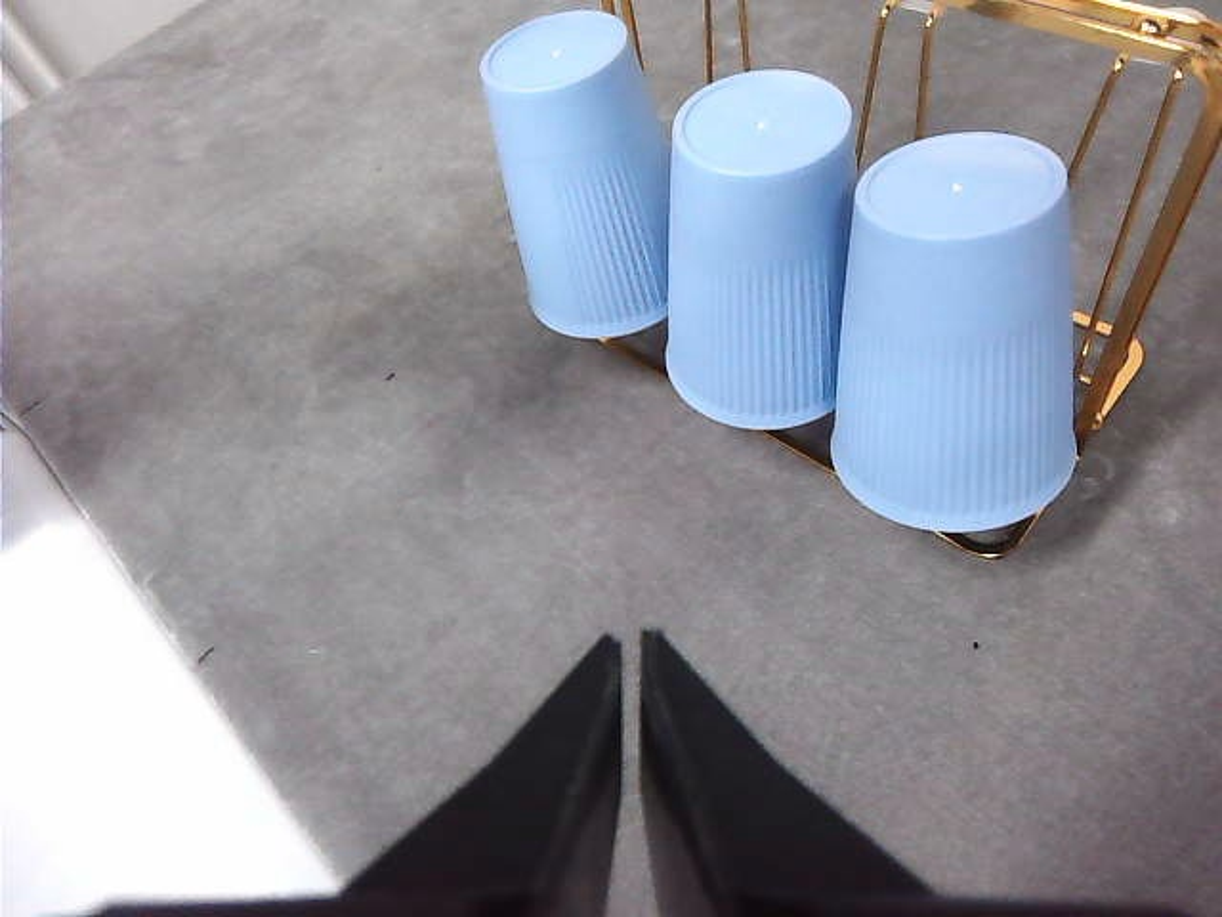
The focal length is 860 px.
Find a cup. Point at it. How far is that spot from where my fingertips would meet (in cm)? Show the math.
Where the fingertips would meet: pixel (633, 662), depth ≈ 12.3 cm
Cup: pixel (951, 438), depth ≈ 26.7 cm
Forward = object depth − fingertip depth = 26.7 − 12.3 = 14.4 cm
Right of the fingertips ≈ 10.0 cm
Down from the fingertips ≈ -3.5 cm
Distance = √(forward² + right² + down²) = √(14.4² + 10.0² + (-3.5)²) = 17.9 cm
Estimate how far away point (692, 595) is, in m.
0.35
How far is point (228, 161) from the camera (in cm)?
59.0
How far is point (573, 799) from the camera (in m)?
0.08
